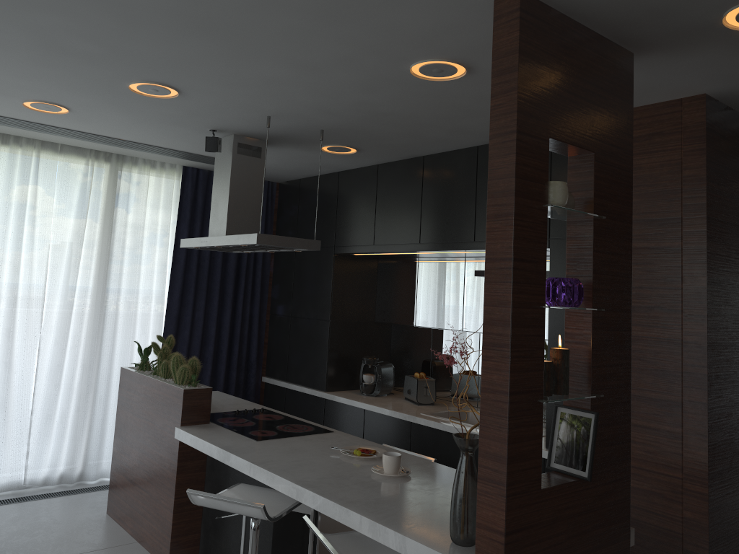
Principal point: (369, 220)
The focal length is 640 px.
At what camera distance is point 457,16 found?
227cm

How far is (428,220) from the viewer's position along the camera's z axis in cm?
441

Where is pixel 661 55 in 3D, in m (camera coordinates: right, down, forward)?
(1.15, -0.65, 2.52)

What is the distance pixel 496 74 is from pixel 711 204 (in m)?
1.45

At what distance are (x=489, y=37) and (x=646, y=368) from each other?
1.72 meters

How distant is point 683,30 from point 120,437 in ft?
13.2

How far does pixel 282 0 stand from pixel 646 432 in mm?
2471

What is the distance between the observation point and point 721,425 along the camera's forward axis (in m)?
2.84

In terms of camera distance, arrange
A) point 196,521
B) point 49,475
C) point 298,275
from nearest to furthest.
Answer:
point 196,521
point 49,475
point 298,275

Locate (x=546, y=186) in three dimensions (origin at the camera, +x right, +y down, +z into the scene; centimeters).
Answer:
(58, -11, 208)

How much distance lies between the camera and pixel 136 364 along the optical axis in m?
4.21

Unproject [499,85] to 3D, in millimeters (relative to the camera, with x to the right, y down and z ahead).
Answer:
(421, -438, 2071)

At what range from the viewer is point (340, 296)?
5219mm

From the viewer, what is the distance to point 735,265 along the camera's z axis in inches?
120

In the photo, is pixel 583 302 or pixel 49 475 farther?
pixel 49 475

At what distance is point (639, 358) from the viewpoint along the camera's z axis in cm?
302

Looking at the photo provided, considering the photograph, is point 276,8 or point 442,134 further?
point 442,134

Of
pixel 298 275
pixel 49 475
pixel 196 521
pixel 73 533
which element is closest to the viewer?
pixel 196 521

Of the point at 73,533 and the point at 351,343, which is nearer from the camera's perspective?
the point at 73,533

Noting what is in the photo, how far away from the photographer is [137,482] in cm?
393

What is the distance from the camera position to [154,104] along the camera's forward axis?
3608mm

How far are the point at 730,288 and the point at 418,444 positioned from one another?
2.19m

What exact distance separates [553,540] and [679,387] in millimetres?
1208
